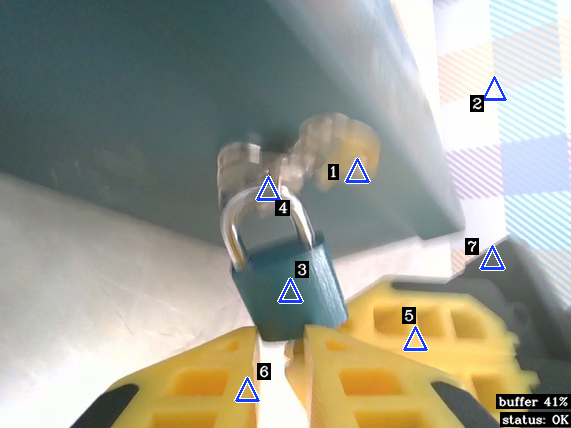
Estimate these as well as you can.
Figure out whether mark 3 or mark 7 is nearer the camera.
Mark 3.
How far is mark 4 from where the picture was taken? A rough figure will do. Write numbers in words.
Eight centimetres.
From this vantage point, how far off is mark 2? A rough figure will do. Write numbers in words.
Fifty-nine centimetres.
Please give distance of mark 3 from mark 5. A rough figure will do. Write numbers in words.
Five centimetres.
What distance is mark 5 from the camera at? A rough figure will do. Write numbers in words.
Ten centimetres.
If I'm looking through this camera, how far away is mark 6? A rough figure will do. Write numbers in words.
Six centimetres.
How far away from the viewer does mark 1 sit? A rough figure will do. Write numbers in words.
Eight centimetres.
